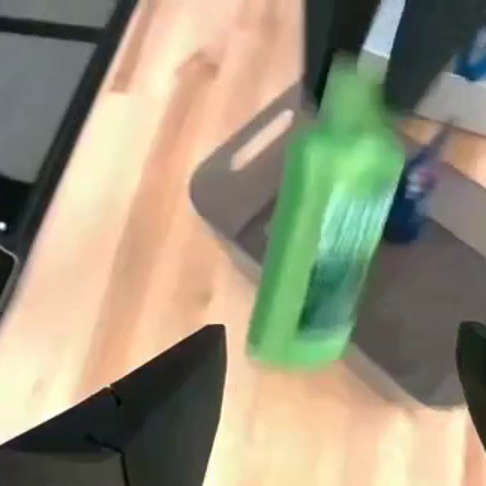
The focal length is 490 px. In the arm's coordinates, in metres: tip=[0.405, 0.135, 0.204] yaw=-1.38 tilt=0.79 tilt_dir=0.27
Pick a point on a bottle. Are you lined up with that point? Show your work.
Bottle: pixel (324, 257)
Spot straight below the gripper: (351, 439)
Gap right in the image ≈ -0.008 m
Gap up in the image ≈ 0.033 m
Image right, in the arm's axes = (cos(yaw), sin(yaw)) = (cos(-1.38), sin(-1.38)) = (0.190, -0.982)
Image up, in the arm's axes = (-sin(yaw), cos(yaw)) = (0.982, 0.190)
Move = gap right * image right + gap up * image up = -0.008 * (0.190, -0.982) + 0.033 * (0.982, 0.190) = (0.031, 0.014) m
New position = tip + move = (0.405, 0.135) + (0.031, 0.014) = (0.436, 0.149) m
Length of the move = sqrt(0.031^2 + 0.014^2) = 0.034 m
Lined up (within 0.02 m)? 0.034 >= 0.02, so no
